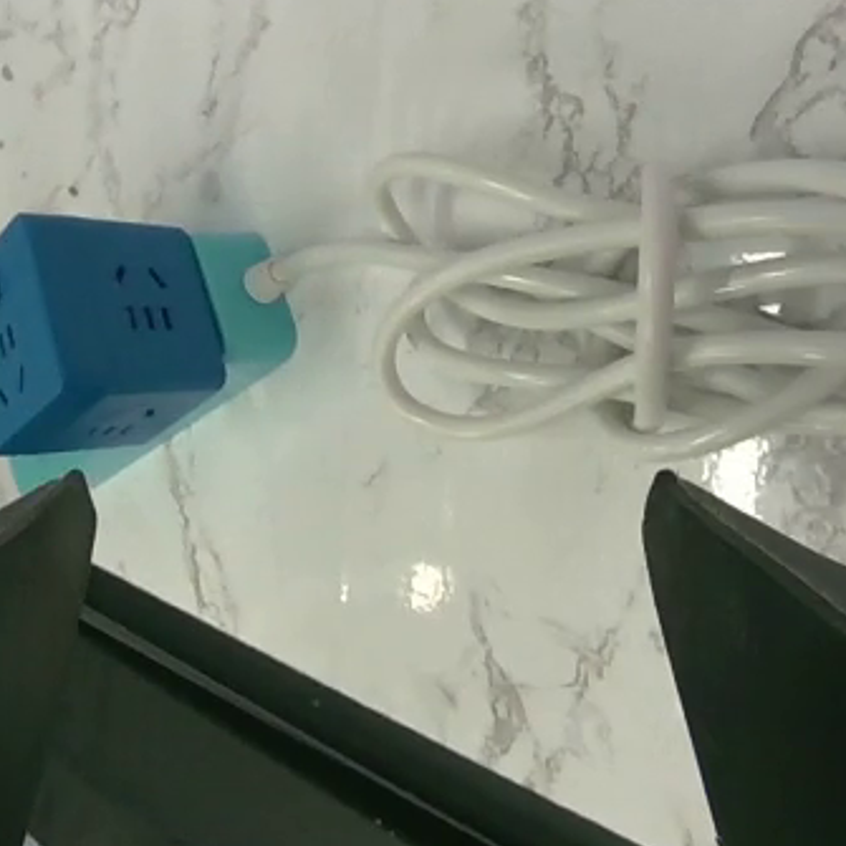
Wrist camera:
fingertips—the blue cube adapter distance in centimetres? Round it. Digits only.
17

